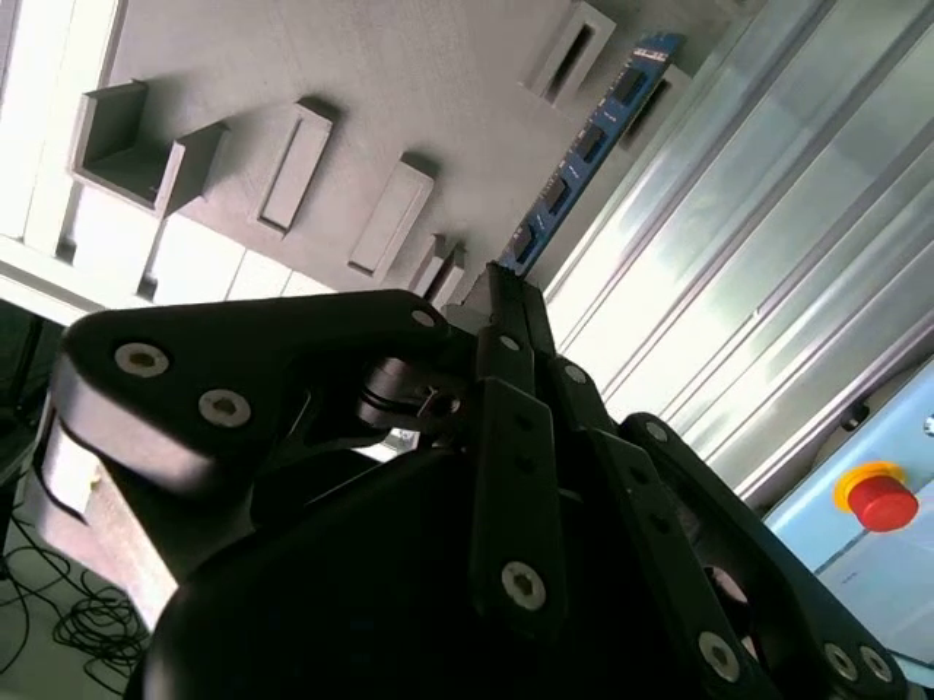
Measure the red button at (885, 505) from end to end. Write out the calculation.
True span ~ 2.9 cm
Endpoints: (867, 479), (900, 527)
Span in pixels = sqrt((900 - 867)**2 + (527 - 479)**2) = 58 px
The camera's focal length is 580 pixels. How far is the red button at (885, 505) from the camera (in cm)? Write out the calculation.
Depth = focal length * true span / span in pixels = 580 * 2.9 / 58 = 29.0 cm
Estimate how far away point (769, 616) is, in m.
0.091
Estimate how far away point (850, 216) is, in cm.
27.1
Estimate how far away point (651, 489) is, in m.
0.093
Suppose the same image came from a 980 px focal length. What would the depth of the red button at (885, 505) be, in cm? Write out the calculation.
Depth = focal length * true span / span in pixels = 980 * 2.9 / 58 = 49.0 cm
